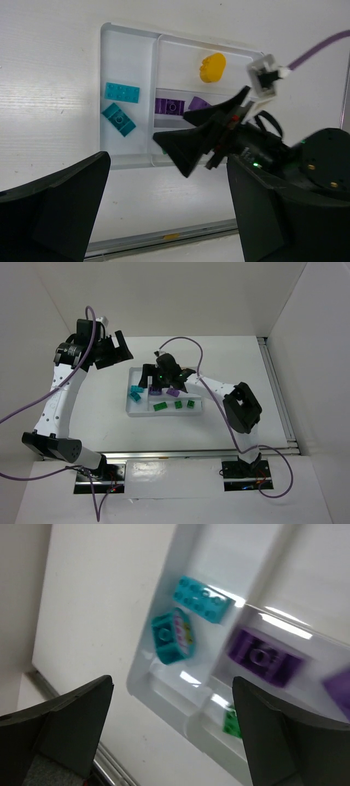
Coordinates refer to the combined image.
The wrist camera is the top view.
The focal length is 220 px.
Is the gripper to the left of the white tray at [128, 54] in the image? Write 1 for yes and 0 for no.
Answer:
0
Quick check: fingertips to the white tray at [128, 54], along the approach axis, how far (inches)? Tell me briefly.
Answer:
That'd be 12.0 inches.
